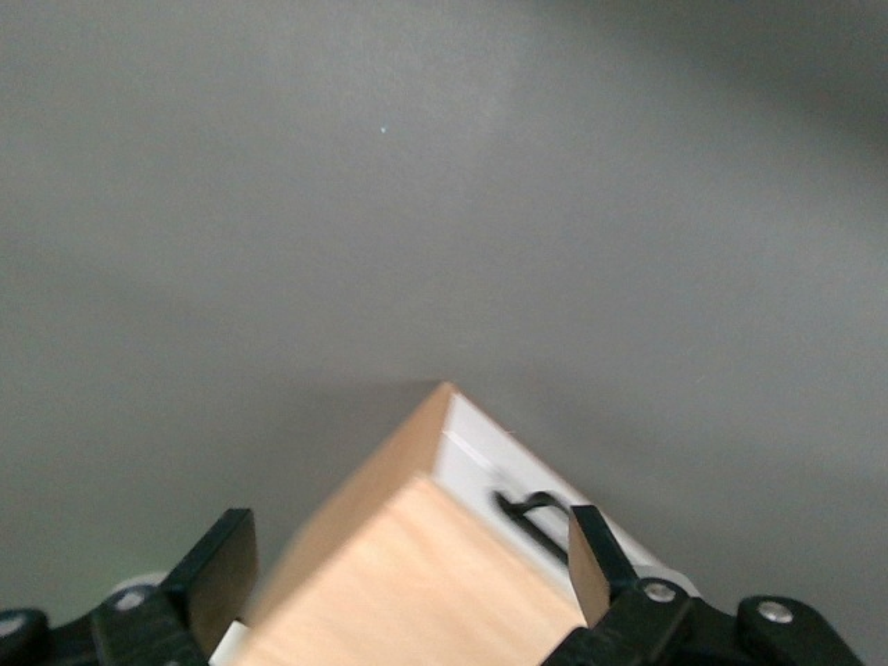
Could you estimate how far the box seen at (416,583) is from the fingertips of the gripper in cm?
23.5 centimeters
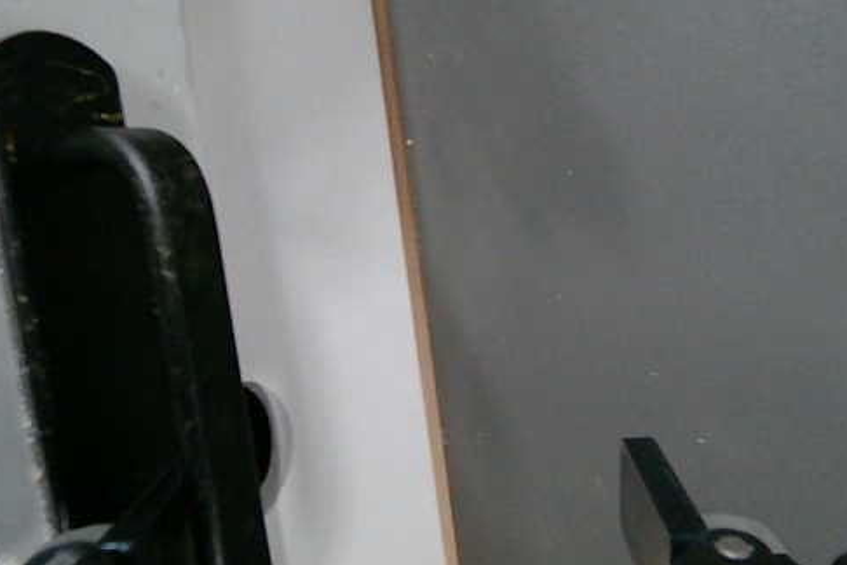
Could you estimate how far the black bar handle seen at (115,326) is from the fingertips of the gripper in cm?
8.0 centimeters
